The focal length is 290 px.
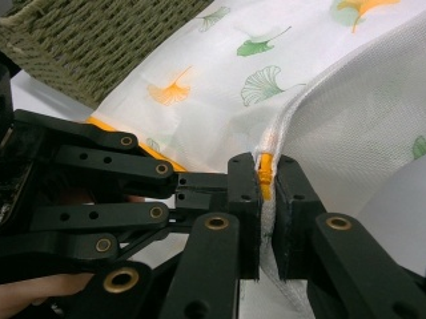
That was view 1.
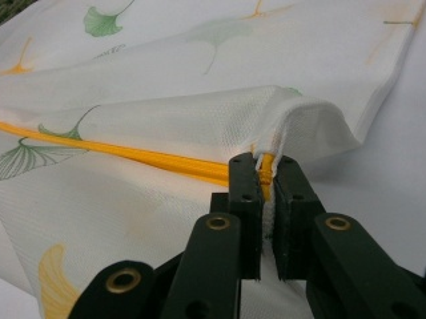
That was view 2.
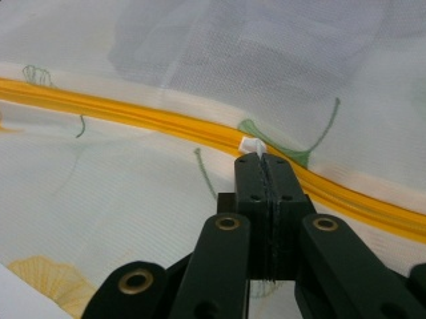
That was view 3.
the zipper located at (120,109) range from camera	18.5cm
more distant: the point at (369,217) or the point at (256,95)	the point at (256,95)
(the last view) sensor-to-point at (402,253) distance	9.6cm
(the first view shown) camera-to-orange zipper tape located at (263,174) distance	9.5cm
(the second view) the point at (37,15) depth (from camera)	34.7cm
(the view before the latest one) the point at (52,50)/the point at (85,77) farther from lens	the point at (52,50)
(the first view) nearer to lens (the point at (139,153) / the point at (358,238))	the point at (358,238)
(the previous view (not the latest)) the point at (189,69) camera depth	22.2cm
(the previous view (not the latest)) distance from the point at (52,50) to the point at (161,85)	15.6cm
